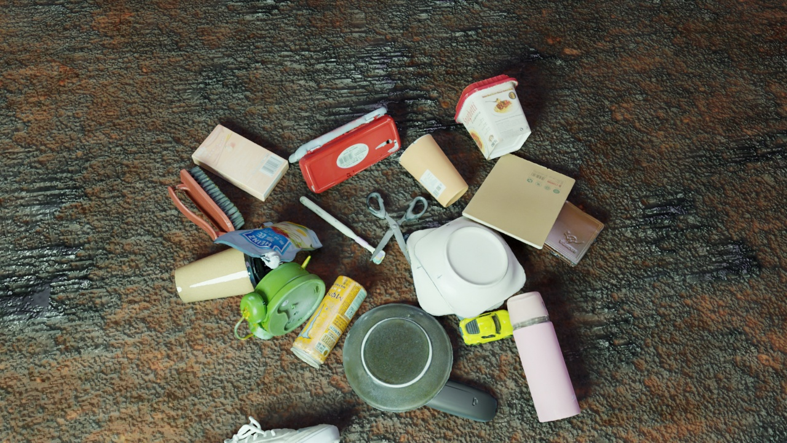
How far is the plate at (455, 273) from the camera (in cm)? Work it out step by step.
Edges: (410, 266), (516, 266)
True span ≈ 18.2 cm
Span in the image = 516 − 410 = 106 px
Focal length ≈ 560 px
Depth = focal length × true span / span in the image = 560 × 18.2 / 106 = 96.2 cm
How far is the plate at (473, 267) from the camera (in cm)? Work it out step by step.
Edges: (410, 268), (523, 268)
True span ≈ 18.9 cm
Span in the image = 523 − 410 = 113 px
Depth = focal length × true span / span in the image = 560 × 18.9 / 113 = 93.7 cm
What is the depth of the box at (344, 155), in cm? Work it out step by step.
Edges: (302, 173), (396, 125)
True span ≈ 19.9 cm
Span in the image = √((396 − 302)² + (173 − 125)²) = 106 px
Depth = focal length × true span / span in the image = 560 × 19.9 / 106 = 105.1 cm
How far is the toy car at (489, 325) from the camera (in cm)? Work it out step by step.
Edges: (461, 333), (510, 322)
True span ≈ 8.5 cm
Span in the image = √((510 − 461)² + (333 − 322)²) = 50 px
Depth = focal length × true span / span in the image = 560 × 8.5 / 50 = 95.2 cm
